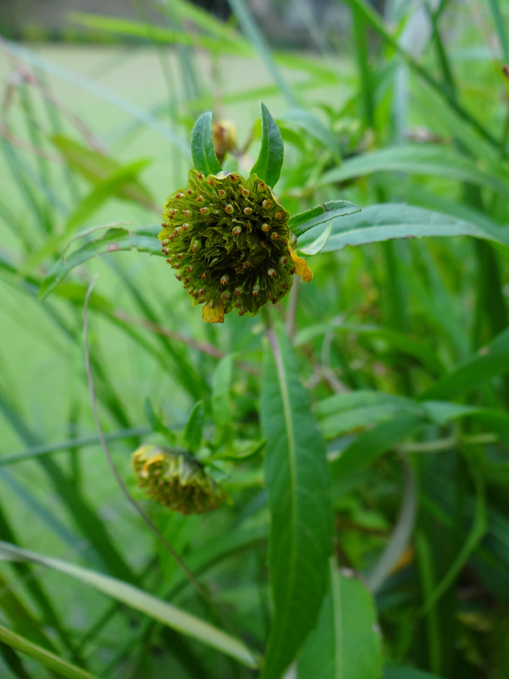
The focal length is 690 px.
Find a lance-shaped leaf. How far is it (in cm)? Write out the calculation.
Location: (269, 150)
Opposite edges: (262, 102), (271, 187)
Apparent span = sqrt((271 - 262)^2 + (187 - 102)^2) = 85 px
Physical span: about 1.2 cm
Distance from the camera = focal length * physical span / apparent span = 690 * 1.2 / 85 = 9.7 cm
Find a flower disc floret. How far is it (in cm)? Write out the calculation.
Location: (230, 244)
Opposite edges: (189, 173), (272, 302)
Apparent span = sqrt((272 - 189)^2 + (302 - 173)^2) = 153 px
Physical span: about 2.2 cm
Distance from the camera = focal length * physical span / apparent span = 690 * 2.2 / 153 = 9.9 cm
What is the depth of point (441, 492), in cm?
19.0
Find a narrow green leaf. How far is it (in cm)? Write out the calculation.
Location: (464, 549)
Opposite edges: (424, 614), (481, 481)
Apparent span = sqrt((481 - 424)^2 + (614 - 481)^2) = 145 px
Physical span: about 3.3 cm
Distance from the camera = focal length * physical span / apparent span = 690 * 3.3 / 145 = 15.7 cm
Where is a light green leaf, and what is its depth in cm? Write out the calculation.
Location: (102, 170)
Opposite edges: (51, 139), (153, 201)
Apparent span = sqrt((153 - 51)^2 + (201 - 139)^2) = 119 px
Physical span: about 3.3 cm
Distance from the camera = focal length * physical span / apparent span = 690 * 3.3 / 119 = 19.1 cm
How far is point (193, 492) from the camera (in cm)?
12.4
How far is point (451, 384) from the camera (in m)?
0.146
